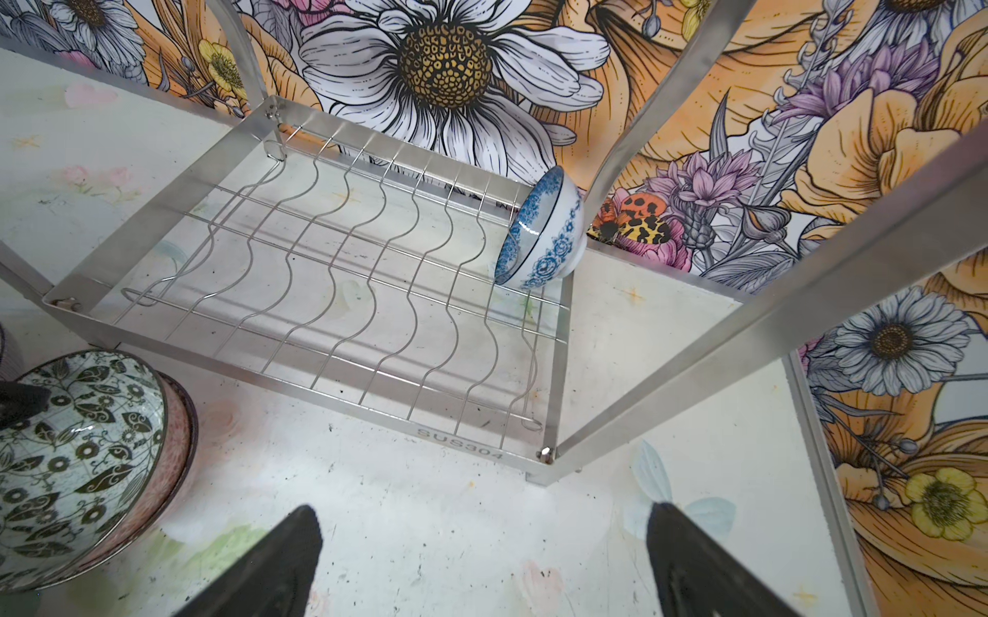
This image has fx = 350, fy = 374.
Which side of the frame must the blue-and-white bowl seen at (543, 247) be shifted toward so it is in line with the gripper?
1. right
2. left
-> 2.
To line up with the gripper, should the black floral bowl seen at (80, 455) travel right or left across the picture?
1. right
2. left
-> 1.
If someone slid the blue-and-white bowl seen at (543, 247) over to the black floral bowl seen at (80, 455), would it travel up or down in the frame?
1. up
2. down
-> 2.
